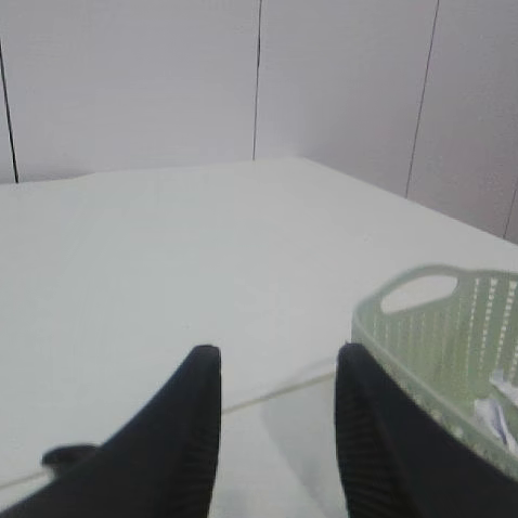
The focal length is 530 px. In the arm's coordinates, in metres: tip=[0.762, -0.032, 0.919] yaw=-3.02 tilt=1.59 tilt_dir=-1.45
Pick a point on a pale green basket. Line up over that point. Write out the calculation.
Pale green basket: at (515, 324)
Where the gripper would land: below the image
Gap right in the image ≈ 0.166 m
Gap up in the image ≈ 0.208 m
Image right, in the arm's axes = (cos(yaw), sin(yaw)) = (cos(-3.02), sin(-3.02)) = (-0.993, -0.121)
Image up, in the arm's axes = (-sin(yaw), cos(yaw)) = (0.121, -0.993)
Move = gap right × image right + gap up × image up = 0.166 × (-0.993, -0.121) + 0.208 × (0.121, -0.993) = (-0.140, -0.227) m
Goal = tip + move = (0.762, -0.032) + (-0.140, -0.227) = (0.622, -0.259) m
Length of the move = √((-0.140)² + (-0.227)²) = 0.267 m
Already lined up (within 0.02 m)? 0.267 ≥ 0.02, so no
